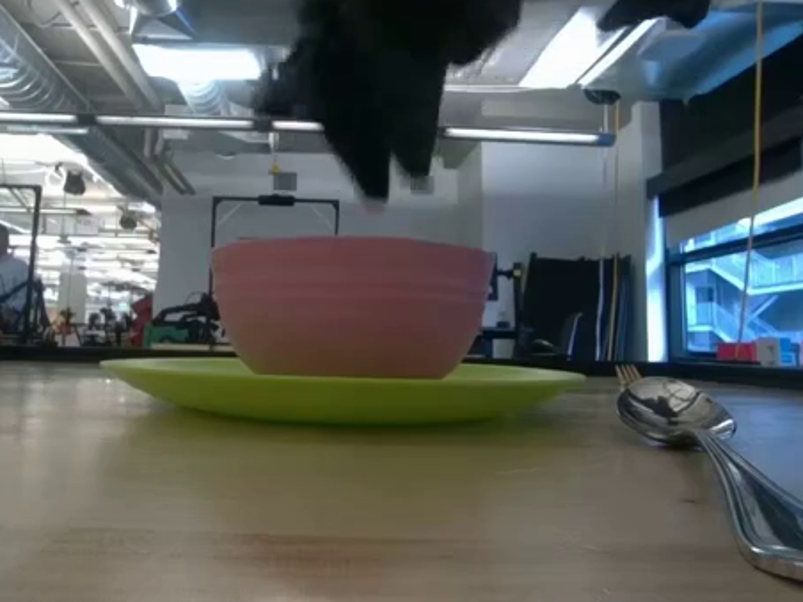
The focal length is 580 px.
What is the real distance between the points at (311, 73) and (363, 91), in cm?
2.7
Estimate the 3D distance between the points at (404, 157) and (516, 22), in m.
0.11
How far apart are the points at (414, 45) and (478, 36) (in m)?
0.08
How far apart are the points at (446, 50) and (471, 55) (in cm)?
8.6
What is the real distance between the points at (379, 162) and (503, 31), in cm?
10.1
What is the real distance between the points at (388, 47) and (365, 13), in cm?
1.5
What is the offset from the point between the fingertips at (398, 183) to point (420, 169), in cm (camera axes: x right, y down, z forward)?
0.7, -0.3, -1.5
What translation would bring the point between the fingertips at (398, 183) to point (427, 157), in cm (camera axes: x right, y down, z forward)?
1.0, -0.9, -1.3
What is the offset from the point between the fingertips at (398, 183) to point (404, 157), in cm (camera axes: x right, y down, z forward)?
0.0, -0.8, -1.7
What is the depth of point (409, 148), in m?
0.24
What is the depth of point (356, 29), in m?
0.23
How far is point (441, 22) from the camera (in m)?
0.24
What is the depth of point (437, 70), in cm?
24.1
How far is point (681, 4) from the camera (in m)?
0.46
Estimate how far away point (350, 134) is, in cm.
26.9
